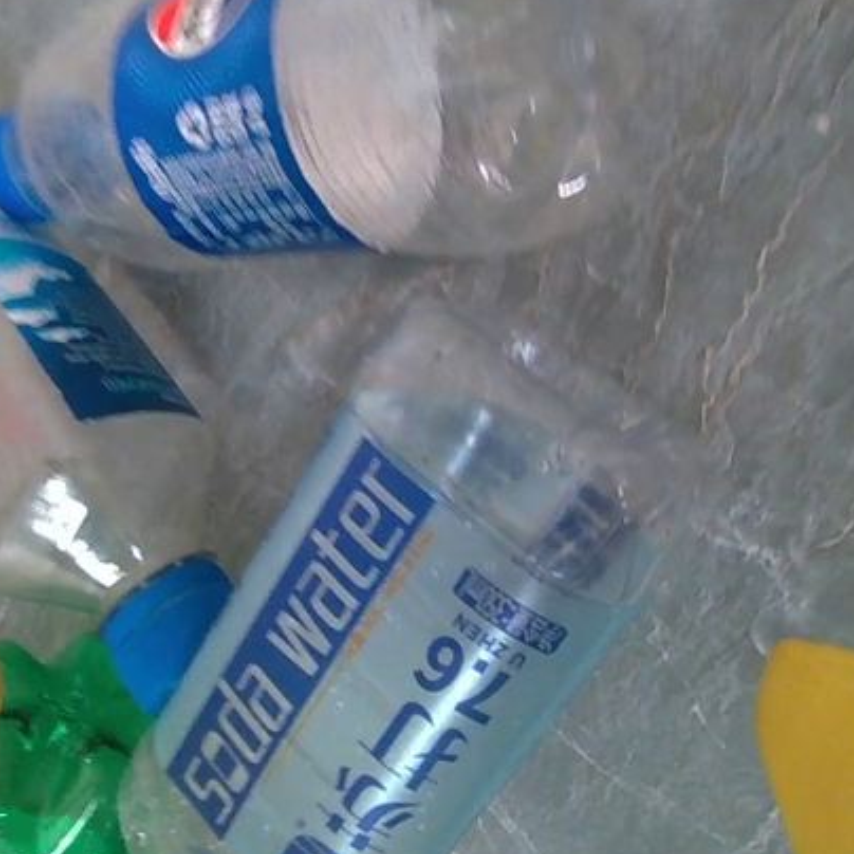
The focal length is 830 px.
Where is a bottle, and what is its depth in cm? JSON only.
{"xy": [451, 567], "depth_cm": 11.8}
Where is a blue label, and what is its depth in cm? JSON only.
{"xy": [212, 165], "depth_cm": 15.0}
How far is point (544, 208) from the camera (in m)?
0.136
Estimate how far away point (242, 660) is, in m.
0.138
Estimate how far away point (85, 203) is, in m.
0.173
